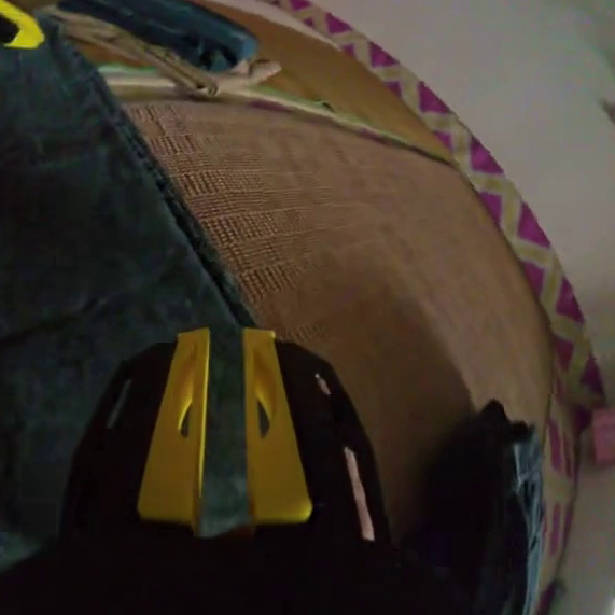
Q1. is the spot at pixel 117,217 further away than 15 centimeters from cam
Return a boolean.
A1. True

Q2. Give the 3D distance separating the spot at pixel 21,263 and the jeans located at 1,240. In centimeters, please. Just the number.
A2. 3.4

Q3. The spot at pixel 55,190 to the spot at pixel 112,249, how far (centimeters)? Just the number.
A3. 10.0

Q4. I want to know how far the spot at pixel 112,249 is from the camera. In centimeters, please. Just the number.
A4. 25.5

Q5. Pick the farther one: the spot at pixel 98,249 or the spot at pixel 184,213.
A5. spot at pixel 184,213

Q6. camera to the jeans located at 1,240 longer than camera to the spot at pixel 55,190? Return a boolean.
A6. False

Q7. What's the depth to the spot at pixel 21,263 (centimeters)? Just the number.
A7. 19.1

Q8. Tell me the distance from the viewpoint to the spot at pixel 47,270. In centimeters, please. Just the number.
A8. 20.6

